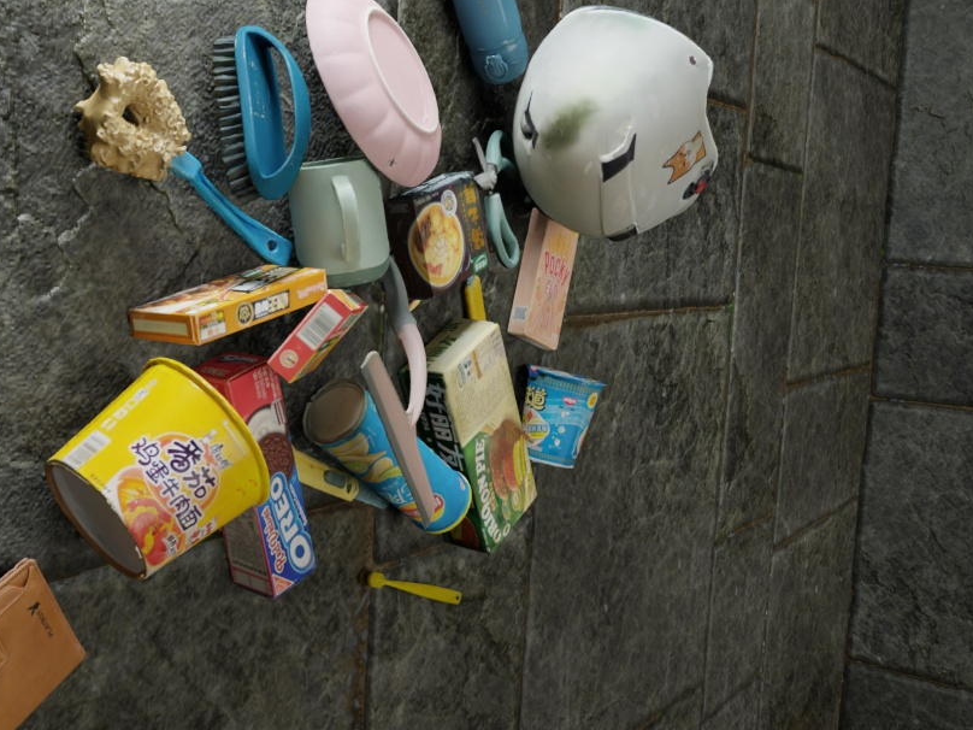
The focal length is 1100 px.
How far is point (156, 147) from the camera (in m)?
0.849
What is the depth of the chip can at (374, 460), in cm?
107.9
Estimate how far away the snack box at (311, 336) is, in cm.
93.0
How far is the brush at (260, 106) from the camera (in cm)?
87.5
